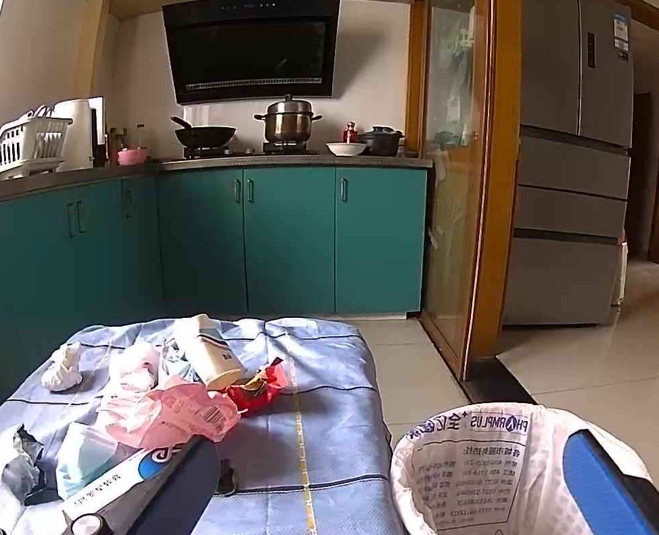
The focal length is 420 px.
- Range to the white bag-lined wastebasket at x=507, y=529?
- Close to 45.7 centimetres.
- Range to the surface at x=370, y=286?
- Close to 201.4 centimetres.
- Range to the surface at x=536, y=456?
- Close to 45.1 centimetres.
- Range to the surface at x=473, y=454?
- Close to 46.4 centimetres.
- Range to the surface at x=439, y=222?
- Close to 179.8 centimetres.
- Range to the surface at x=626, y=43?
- Close to 154.1 centimetres.
